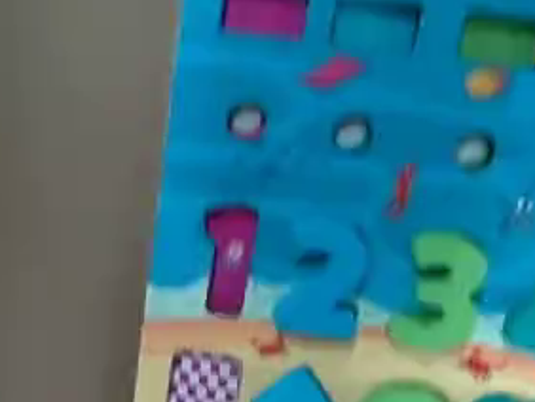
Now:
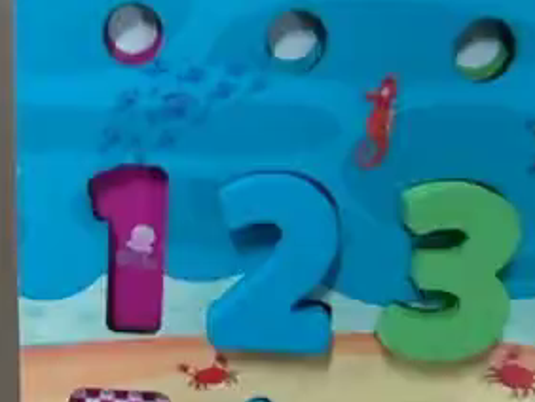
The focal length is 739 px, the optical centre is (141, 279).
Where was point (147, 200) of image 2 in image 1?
[243, 227]
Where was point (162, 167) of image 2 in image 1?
[255, 207]
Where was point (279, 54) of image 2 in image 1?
[340, 142]
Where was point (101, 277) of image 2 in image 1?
[205, 276]
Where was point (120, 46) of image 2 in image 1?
[236, 128]
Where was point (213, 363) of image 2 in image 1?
[275, 339]
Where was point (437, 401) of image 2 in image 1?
[424, 377]
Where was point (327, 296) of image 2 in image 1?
[356, 301]
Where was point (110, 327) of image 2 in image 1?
[208, 309]
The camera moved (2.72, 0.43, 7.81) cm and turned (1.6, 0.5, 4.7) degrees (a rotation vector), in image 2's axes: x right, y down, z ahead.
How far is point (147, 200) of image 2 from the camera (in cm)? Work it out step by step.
Same point in image 1: (243, 227)
Lens distortion: small
Corrected for the turn = (243, 227) rotated by (-1.6, -0.5, -4.7) degrees = (233, 240)
Shift in x = 233 - 147 = 86 px
Pixels from centre = 233 - 141 = 92 px
Depth = (focal length · move right - pixels from centre · move ahead) / shift = (739 · 2.72 - 92 · 7.81) / 86 = (2010.08 - 718.52) / 86 = 1291.56 / 86 = 15.0 cm
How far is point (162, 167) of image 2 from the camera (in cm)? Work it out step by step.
Same point in image 1: (255, 207)
Lens distortion: small
Corrected for the turn = (255, 207) rotated by (-1.6, -0.5, -4.7) degrees = (243, 219)
Shift in x = 243 - 162 = 81 px
Pixels from centre = 243 - 141 = 102 px
Depth = (focal length · move right - pixels from centre · move ahead) / shift = (739 · 2.72 - 102 · 7.81) / 81 = (2010.08 - 796.62) / 81 = 1213.46 / 81 = 15.0 cm
